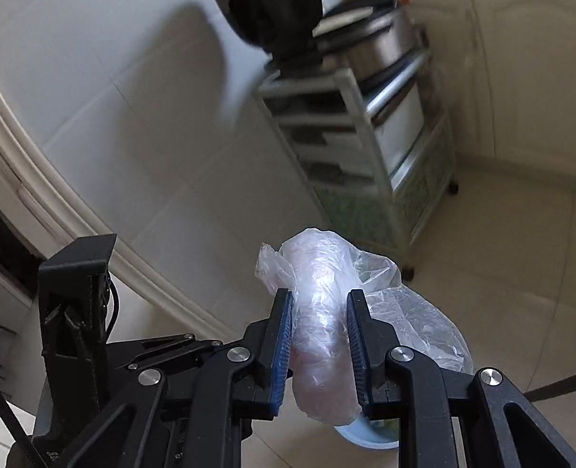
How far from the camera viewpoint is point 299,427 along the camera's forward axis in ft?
2.416

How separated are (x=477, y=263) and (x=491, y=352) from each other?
0.296 metres

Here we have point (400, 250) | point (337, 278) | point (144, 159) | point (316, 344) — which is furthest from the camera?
point (400, 250)

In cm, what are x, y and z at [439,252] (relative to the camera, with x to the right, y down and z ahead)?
(49.8, 6.5, 88.5)

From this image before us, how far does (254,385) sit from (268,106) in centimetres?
75.4

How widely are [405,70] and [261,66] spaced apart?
14.51 inches

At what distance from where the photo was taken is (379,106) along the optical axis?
559mm

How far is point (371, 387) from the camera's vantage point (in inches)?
2.60

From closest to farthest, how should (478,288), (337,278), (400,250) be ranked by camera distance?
1. (337,278)
2. (478,288)
3. (400,250)

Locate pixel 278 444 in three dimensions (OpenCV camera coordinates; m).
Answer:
(-0.045, 0.631, 0.721)

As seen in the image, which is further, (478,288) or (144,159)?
(478,288)

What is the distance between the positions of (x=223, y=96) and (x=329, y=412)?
0.707 m

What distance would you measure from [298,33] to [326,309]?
539 millimetres

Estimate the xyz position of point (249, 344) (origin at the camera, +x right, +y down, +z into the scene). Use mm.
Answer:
(-12, 34, 85)

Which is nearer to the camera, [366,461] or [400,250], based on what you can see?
[366,461]

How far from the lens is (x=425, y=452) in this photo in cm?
4.0

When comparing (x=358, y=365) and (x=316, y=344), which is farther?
(x=316, y=344)

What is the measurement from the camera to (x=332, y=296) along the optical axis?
0.127 m

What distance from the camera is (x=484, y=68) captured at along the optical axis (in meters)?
0.640

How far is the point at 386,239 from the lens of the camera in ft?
2.895

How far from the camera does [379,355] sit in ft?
0.246

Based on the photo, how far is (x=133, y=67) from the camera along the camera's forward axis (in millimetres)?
491

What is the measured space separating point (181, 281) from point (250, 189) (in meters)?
0.311
